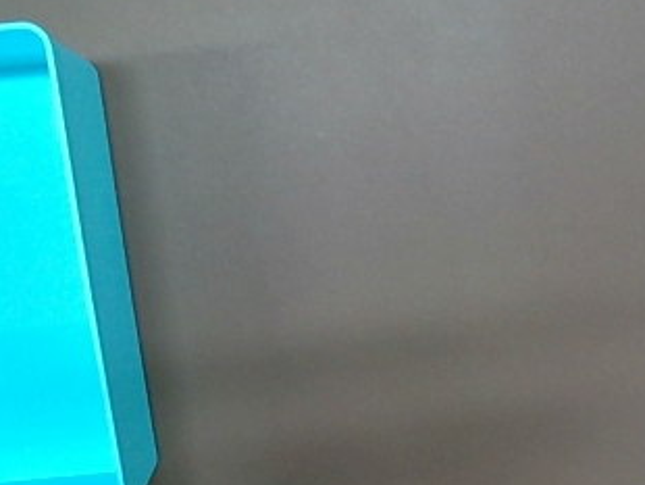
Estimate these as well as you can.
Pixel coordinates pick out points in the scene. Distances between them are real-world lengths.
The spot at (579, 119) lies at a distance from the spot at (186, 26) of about 28.3 centimetres.
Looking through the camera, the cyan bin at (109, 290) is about 55.6 centimetres away.
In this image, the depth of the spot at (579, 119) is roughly 57.2 centimetres.
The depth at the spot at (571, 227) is 58.1 centimetres.
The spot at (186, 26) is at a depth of 58.8 centimetres.
